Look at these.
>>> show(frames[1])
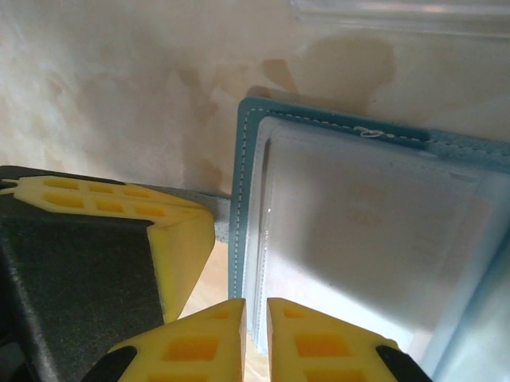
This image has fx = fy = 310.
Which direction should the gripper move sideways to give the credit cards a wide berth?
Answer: Left.
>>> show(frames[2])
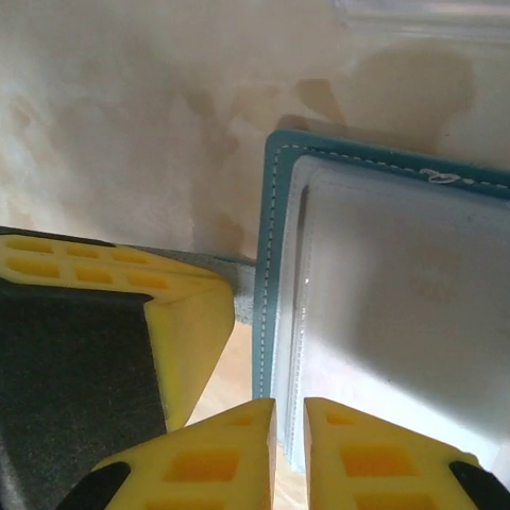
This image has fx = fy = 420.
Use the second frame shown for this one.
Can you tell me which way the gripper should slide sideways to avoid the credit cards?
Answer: Left.
